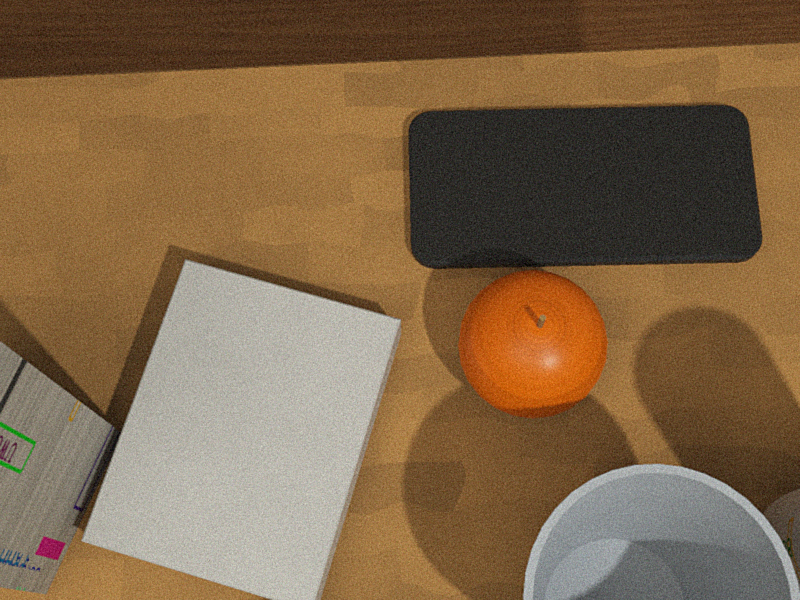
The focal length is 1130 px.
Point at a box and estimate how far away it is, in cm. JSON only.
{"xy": [246, 434], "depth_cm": 45.7}
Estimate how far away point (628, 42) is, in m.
1.44
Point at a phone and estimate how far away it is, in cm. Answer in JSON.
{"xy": [582, 187], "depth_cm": 50.5}
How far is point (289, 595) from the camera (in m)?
0.44
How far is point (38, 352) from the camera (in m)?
0.49
